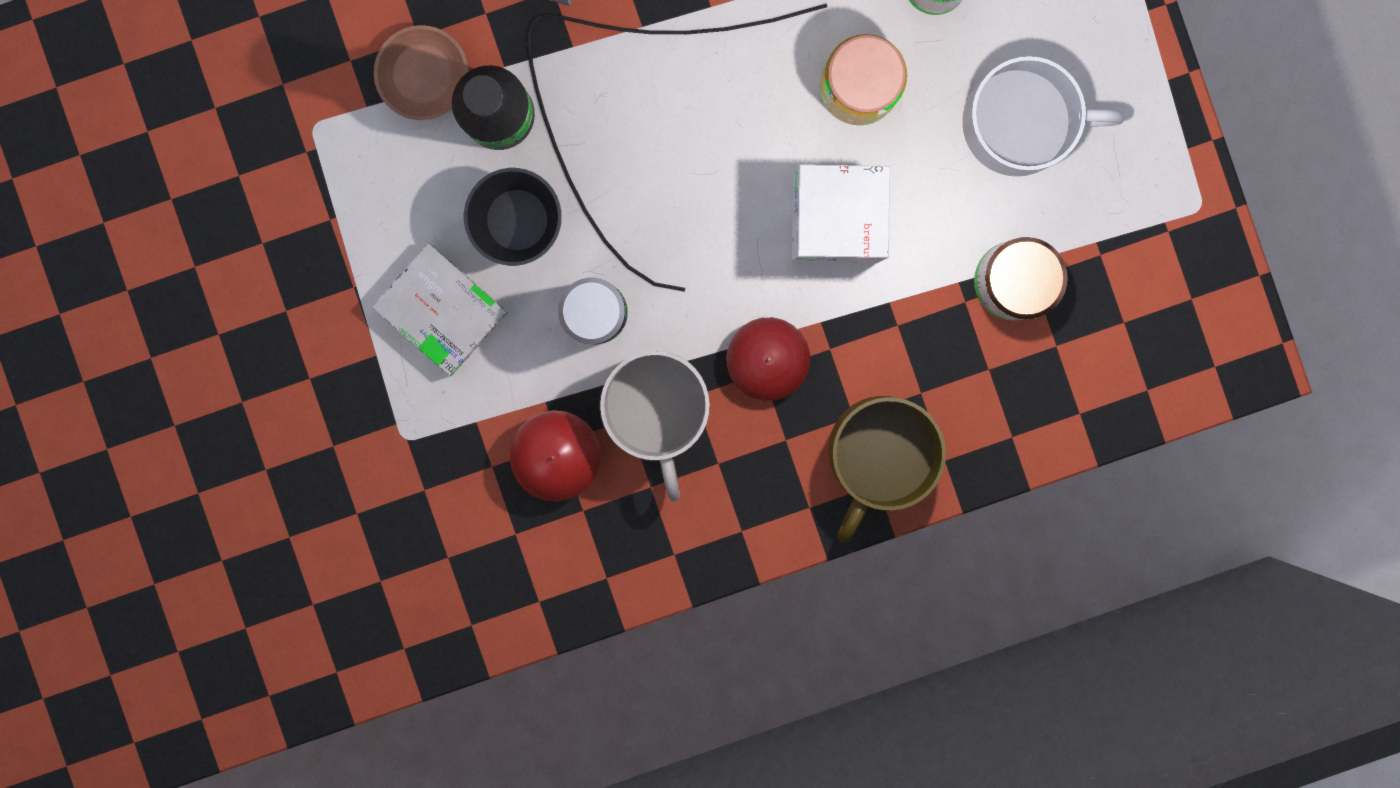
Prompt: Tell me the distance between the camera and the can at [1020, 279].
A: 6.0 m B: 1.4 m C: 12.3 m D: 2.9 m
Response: D

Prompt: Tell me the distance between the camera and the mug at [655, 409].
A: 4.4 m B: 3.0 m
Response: B

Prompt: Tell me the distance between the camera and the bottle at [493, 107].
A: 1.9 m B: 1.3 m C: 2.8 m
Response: C

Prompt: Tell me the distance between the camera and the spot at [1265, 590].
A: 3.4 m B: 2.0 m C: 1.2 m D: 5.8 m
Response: A

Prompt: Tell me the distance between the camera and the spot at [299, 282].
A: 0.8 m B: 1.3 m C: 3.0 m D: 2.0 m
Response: C

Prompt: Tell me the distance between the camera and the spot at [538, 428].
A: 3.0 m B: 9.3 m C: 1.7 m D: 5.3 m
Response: A

